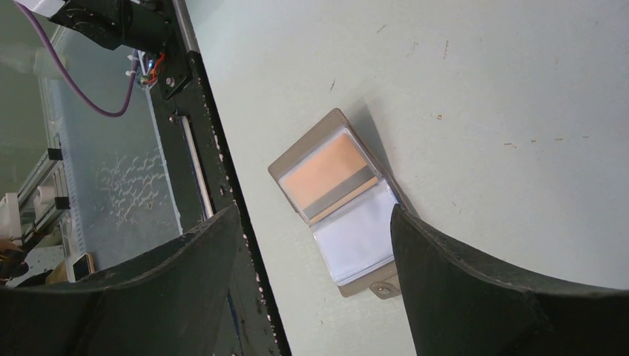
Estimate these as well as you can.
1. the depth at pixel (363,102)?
Depth: 313 millimetres.
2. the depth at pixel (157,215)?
Depth: 506 millimetres.
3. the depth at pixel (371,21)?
Depth: 310 millimetres.
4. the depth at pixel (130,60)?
Depth: 568 millimetres.
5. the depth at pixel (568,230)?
Depth: 222 millimetres.
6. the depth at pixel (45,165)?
Depth: 746 millimetres.
